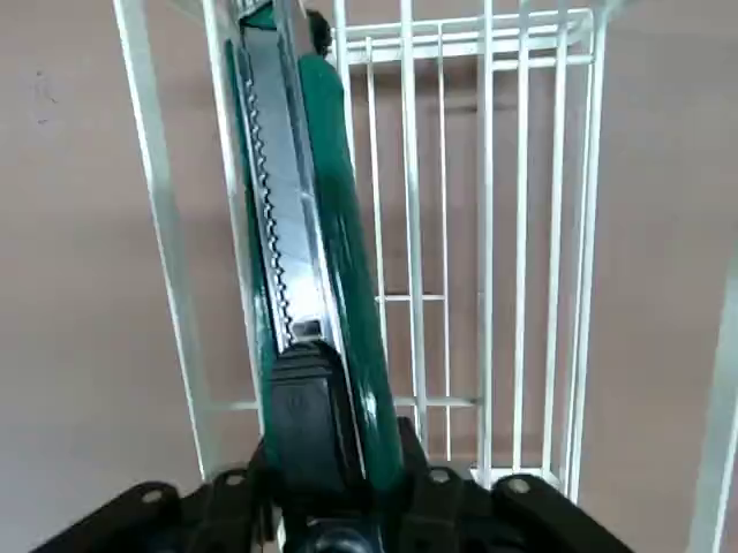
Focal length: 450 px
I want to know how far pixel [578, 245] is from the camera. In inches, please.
11.2
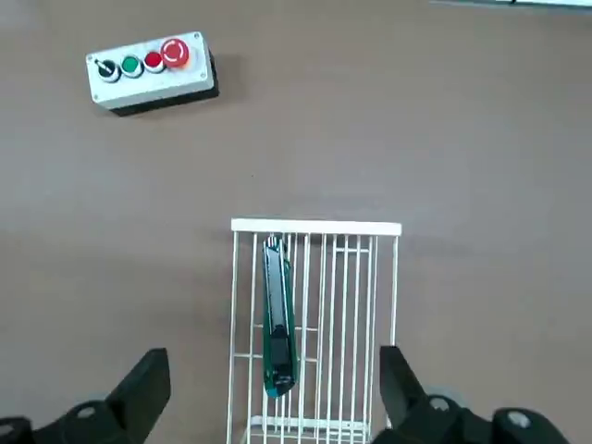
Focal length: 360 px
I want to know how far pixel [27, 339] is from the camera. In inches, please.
22.3
